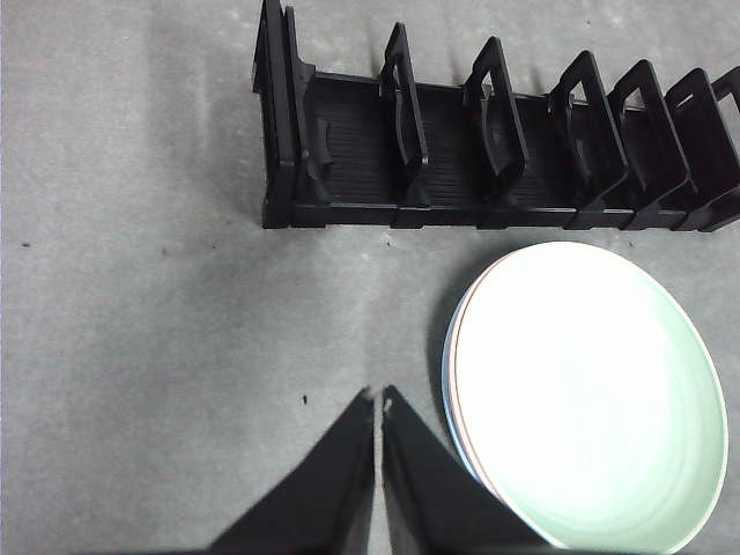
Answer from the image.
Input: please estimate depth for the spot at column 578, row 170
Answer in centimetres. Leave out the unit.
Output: 40.4
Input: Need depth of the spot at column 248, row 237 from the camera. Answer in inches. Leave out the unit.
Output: 13.4
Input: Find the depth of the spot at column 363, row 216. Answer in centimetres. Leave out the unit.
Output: 35.8
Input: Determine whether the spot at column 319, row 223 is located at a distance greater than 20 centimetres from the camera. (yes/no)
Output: yes
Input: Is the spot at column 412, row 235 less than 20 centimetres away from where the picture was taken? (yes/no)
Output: no
